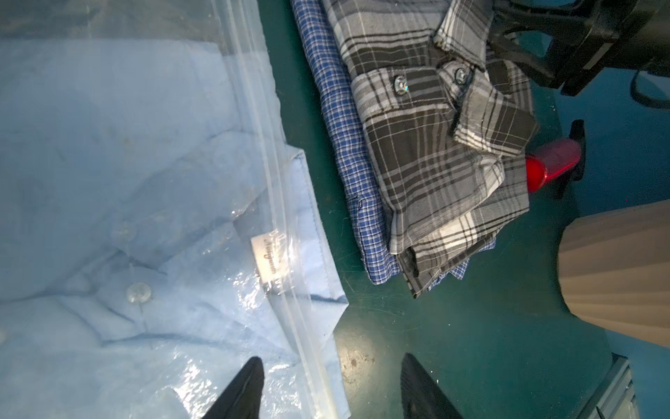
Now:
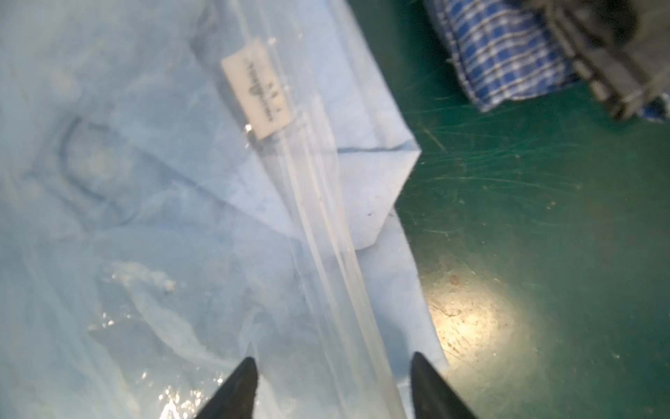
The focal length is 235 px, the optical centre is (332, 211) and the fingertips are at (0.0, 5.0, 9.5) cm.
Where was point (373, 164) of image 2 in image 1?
[328, 308]
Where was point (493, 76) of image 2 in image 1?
[375, 264]
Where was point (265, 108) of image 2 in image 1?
[271, 266]
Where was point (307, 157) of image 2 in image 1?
[294, 299]
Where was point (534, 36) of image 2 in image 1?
[391, 256]
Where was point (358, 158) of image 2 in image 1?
[321, 303]
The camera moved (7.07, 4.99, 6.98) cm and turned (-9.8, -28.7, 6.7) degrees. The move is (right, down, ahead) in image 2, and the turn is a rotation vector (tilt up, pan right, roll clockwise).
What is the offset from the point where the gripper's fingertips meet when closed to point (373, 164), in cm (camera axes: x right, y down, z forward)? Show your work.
Match in image 1: (328, 308)
Lens distortion: small, but non-square pixels can throw off triangulation
Depth by eye ≈ 9.3 cm
Right of the camera = (x - centre x) · depth / focal length = (373 - 332) · 9.3 / 235 = 1.6 cm
Down from the camera = (y - centre y) · depth / focal length = (164 - 211) · 9.3 / 235 = -1.9 cm
Offset = (right, down, depth) - fingertips = (1.6, -1.9, 9.3) - (0.0, 5.0, 9.5) = (1.6, -6.9, -0.2) cm
Is that point where the fingertips would close? no
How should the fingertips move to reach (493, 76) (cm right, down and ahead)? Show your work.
Match in image 1: (375, 264)
Lens distortion: small, but non-square pixels can throw off triangulation
Depth by eye ≈ 8.3 cm
Right of the camera ≈ 5.7 cm
Down from the camera ≈ -4.5 cm
Offset = (right, down, depth) - fingertips = (5.7, -4.5, 8.3) - (0.0, 5.0, 9.5) = (5.7, -9.5, -1.2) cm
Is that point where the fingertips would close? no
